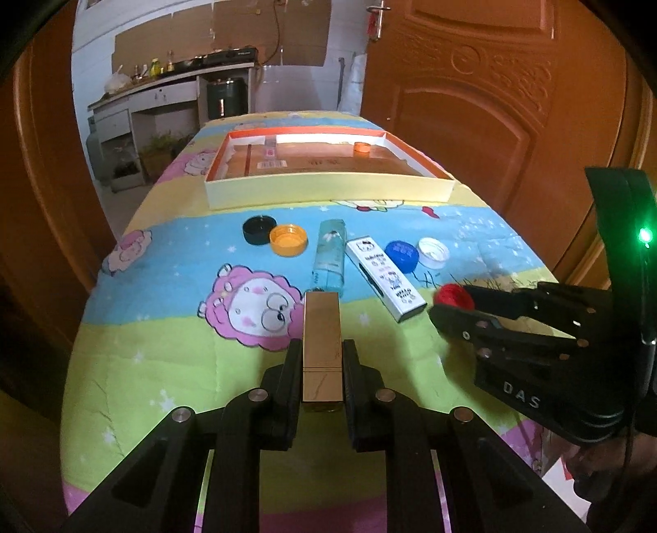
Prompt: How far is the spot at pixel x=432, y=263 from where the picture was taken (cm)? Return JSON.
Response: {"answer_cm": 20.5}

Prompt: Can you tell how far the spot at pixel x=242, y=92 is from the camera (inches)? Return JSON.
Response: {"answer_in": 48.7}

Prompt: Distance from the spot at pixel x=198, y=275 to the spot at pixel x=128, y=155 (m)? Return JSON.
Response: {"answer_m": 1.925}

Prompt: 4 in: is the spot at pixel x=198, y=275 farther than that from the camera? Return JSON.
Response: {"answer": true}

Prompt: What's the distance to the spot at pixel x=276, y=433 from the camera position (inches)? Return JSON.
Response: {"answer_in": 2.5}

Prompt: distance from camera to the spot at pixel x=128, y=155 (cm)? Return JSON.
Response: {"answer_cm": 125.2}

